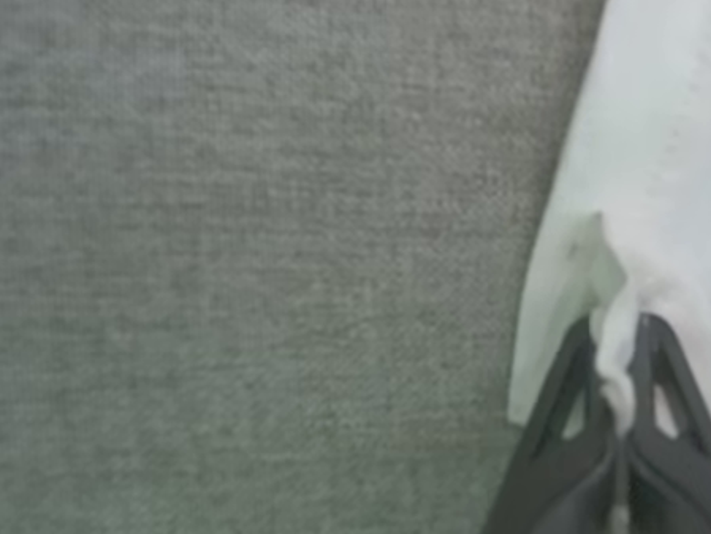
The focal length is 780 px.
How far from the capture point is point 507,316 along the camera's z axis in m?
0.100

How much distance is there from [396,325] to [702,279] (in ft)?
0.133

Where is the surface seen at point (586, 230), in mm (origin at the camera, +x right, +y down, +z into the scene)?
(29, -5, 96)

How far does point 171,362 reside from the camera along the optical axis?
0.099 m

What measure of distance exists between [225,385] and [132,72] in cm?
3.7

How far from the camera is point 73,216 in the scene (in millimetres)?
97

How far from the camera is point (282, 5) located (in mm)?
96

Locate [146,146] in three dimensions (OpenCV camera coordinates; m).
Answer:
(-0.022, -0.013, 0.097)

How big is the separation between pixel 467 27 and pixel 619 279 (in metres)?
0.037

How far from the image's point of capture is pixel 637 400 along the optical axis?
8.0 centimetres

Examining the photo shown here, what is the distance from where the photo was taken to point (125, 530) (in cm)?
10.0

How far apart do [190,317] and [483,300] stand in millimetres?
34

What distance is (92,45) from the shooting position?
0.314 feet

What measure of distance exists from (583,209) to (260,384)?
4.5 centimetres

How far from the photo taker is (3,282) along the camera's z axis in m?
0.097

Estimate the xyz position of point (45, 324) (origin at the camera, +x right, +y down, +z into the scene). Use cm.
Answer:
(-3.3, 0.6, 9.8)

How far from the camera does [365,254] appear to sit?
99 mm
